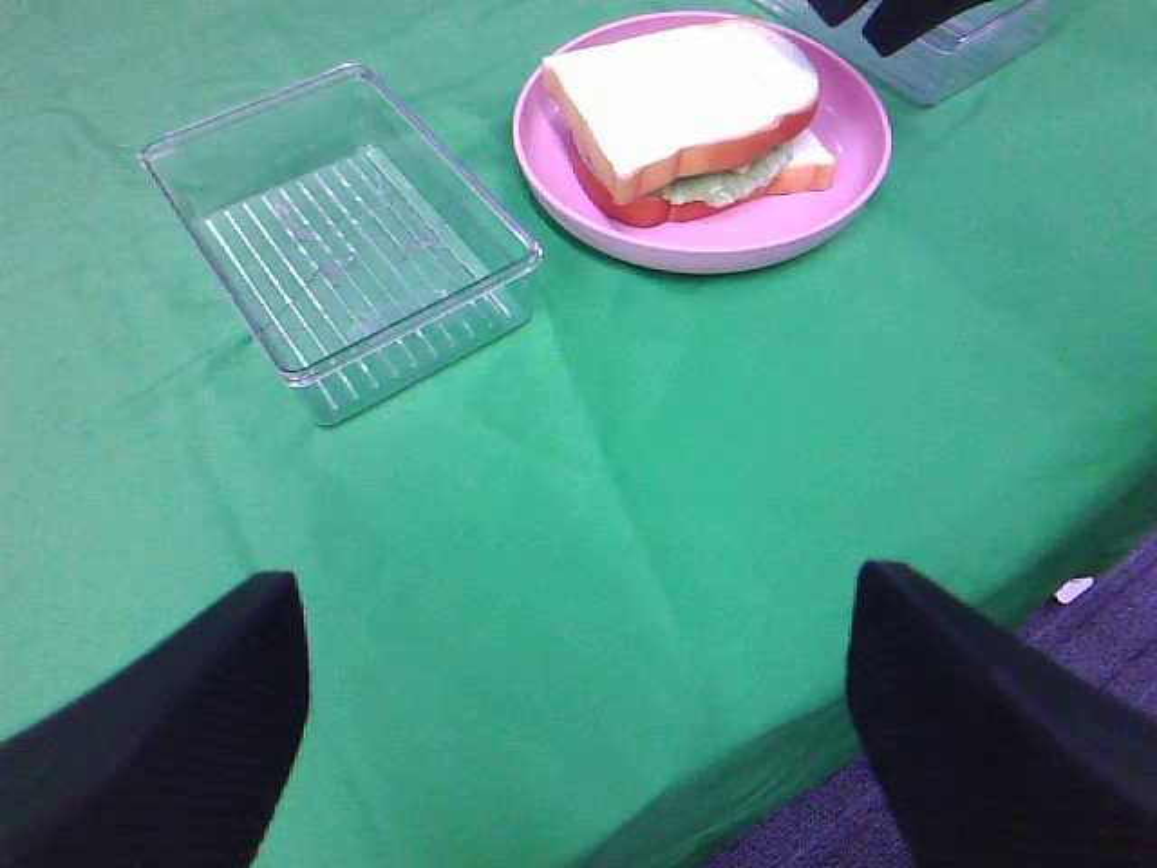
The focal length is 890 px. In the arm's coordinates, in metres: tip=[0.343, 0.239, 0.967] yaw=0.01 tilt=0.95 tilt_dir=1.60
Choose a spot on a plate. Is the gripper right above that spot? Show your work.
Plate: pixel (769, 230)
Going straight down, the gripper lands at: (575, 857)
Gap right in the image ≈ 0.105 m
Gap up in the image ≈ 0.307 m
Image right, in the arm's axes = (cos(yaw), sin(yaw)) = (cos(0.01), sin(0.01)) = (1.000, 0.010)
Image up, in the arm's axes = (-sin(yaw), cos(yaw)) = (-0.010, 1.000)
Move = gap right × image right + gap up × image up = 0.105 × (1.000, 0.010) + 0.307 × (-0.010, 1.000) = (0.102, 0.308) m
Goal = tip + move = (0.343, 0.239) + (0.102, 0.308) = (0.445, 0.547) m
Distance to move = √(0.102² + 0.308²) = 0.324 m
Lined up (within 0.02 m)? 0.324 ≥ 0.02, so no
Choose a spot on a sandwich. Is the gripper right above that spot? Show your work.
Sandwich: pixel (689, 118)
Going straight down, the gripper lands at: (575, 857)
Gap right in the image ≈ 0.059 m
Gap up in the image ≈ 0.344 m
Image right, in the arm's axes = (cos(yaw), sin(yaw)) = (cos(0.01), sin(0.01)) = (1.000, 0.010)
Image up, in the arm's axes = (-sin(yaw), cos(yaw)) = (-0.010, 1.000)
Move = gap right × image right + gap up × image up = 0.059 × (1.000, 0.010) + 0.344 × (-0.010, 1.000) = (0.056, 0.345) m
Goal = tip + move = (0.343, 0.239) + (0.056, 0.345) = (0.399, 0.584) m
Distance to move = √(0.056² + 0.345²) = 0.350 m
Lined up (within 0.02 m)? 0.350 ≥ 0.02, so no
